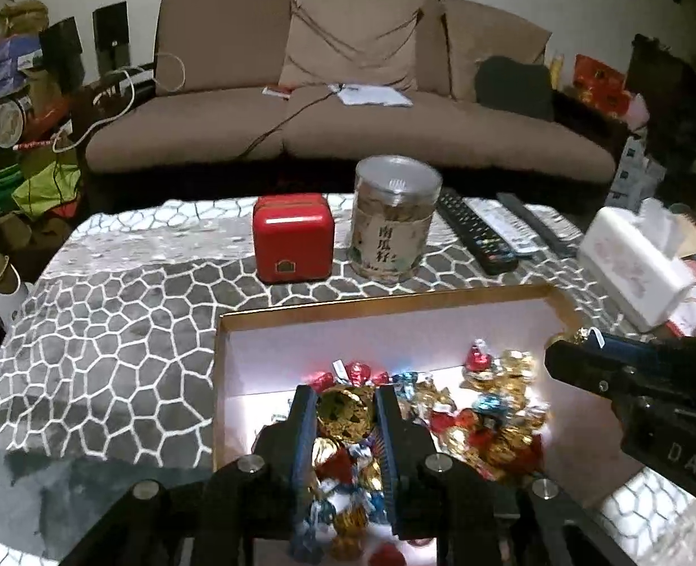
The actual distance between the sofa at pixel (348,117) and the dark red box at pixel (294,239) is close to 635 mm.
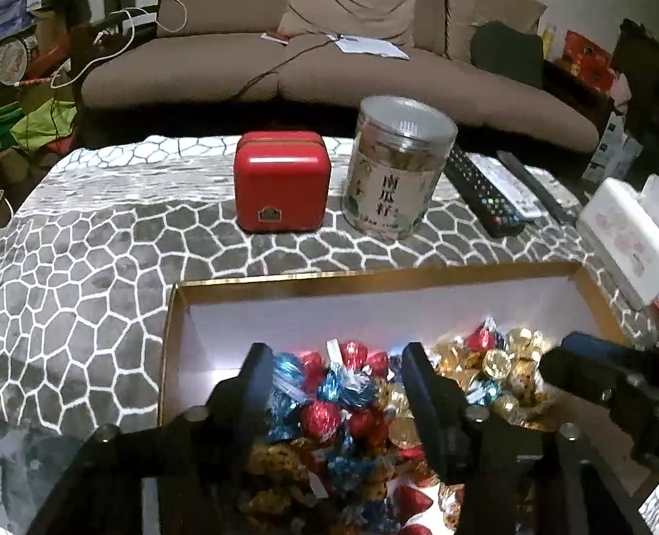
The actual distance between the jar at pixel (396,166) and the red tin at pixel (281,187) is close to 86 mm.
